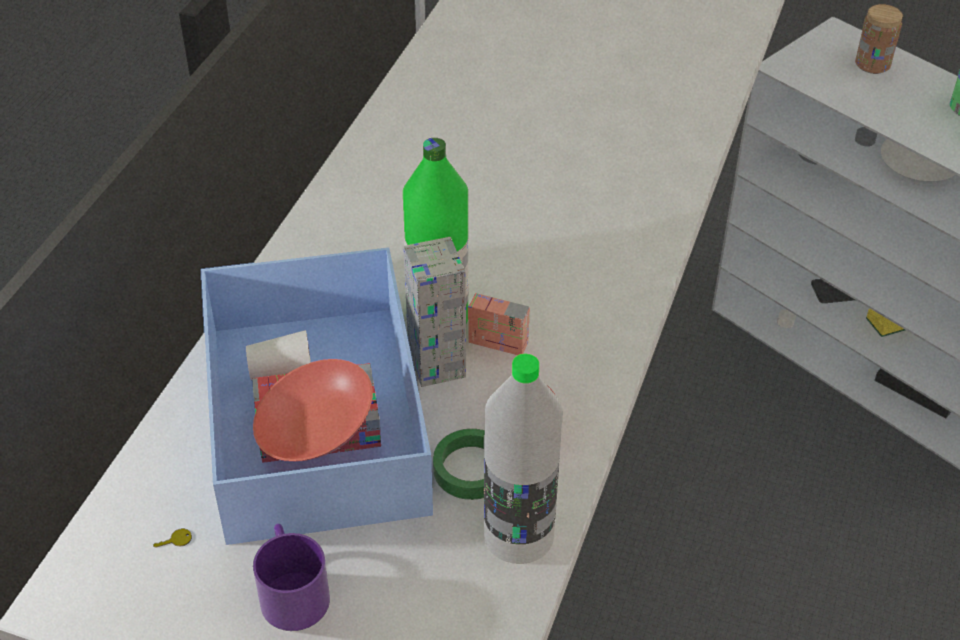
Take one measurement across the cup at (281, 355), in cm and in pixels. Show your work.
Physical size: about 8.2 cm
Endpoints: (248, 364), (308, 348)
Size in pixels = sqrt((308 - 248)^2 + (364 - 348)^2) = 62 px
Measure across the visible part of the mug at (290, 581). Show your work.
Physical size: about 11.2 cm
Endpoints: (285, 534), (297, 630)
Size in pixels = sqrt((297 - 285)^2 + (630 - 534)^2) = 97 px
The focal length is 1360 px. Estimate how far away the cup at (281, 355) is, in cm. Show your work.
Distance from the camera = focal length * physical size / size in pixels = 1360 * 8.2 / 62 = 179.9 cm
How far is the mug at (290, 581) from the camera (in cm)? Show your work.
Distance from the camera = focal length * physical size / size in pixels = 1360 * 11.2 / 97 = 157.0 cm
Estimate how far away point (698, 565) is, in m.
2.73
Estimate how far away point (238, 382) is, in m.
1.88
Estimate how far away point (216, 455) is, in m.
1.66
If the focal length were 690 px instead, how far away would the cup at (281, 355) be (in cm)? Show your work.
Distance from the camera = focal length * physical size / size in pixels = 690 * 8.2 / 62 = 91.3 cm
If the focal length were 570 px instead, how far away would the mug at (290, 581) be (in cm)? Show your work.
Distance from the camera = focal length * physical size / size in pixels = 570 * 11.2 / 97 = 65.8 cm
